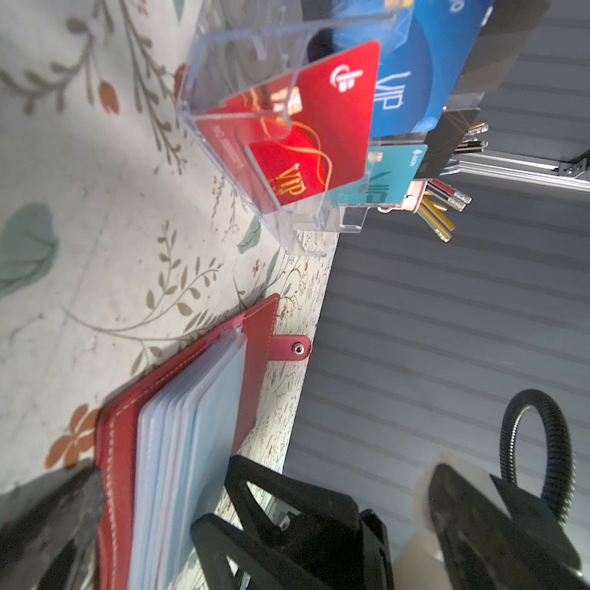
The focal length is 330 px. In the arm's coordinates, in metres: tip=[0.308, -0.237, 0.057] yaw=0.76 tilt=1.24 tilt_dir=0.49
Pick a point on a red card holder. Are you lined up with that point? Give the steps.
Red card holder: pixel (114, 558)
Going straight down, the gripper lands at: (143, 440)
Offset right in the picture ≈ -0.025 m
Offset up in the picture ≈ -0.028 m
Picture right, in the arm's axes = (cos(yaw), sin(yaw)) = (cos(0.76), sin(0.76)) = (0.725, 0.689)
Picture up, in the arm's axes = (-sin(yaw), cos(yaw)) = (-0.689, 0.725)
Move = offset right × picture right + offset up × picture up = -0.025 × (0.725, 0.689) + (-0.028) × (-0.689, 0.725) = (0.001, -0.038) m
Target = tip + move = (0.308, -0.237) + (0.001, -0.038) = (0.309, -0.275) m
Distance to move = √(0.001² + (-0.038)²) = 0.038 m
Lined up (within 0.02 m)? 0.038 ≥ 0.02, so no
